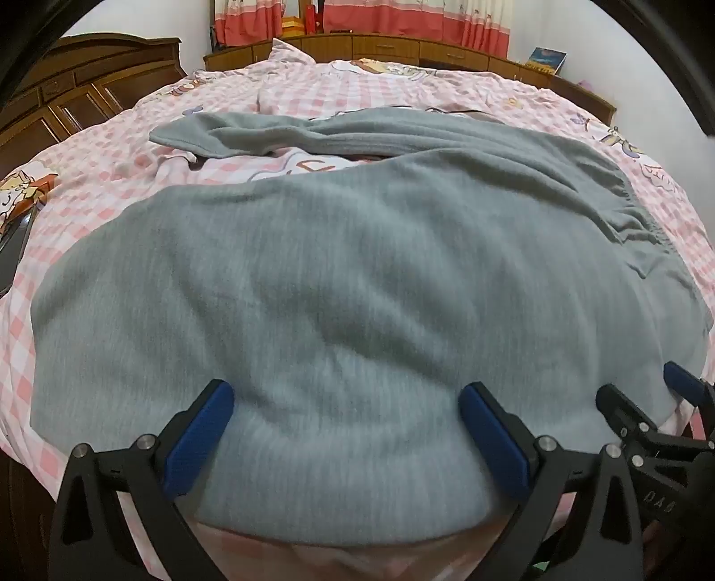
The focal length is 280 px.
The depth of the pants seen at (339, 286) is 10 centimetres.
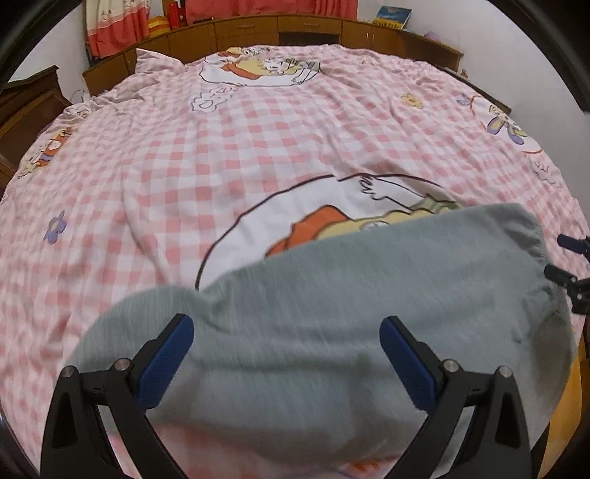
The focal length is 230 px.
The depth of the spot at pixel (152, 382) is 6 centimetres.
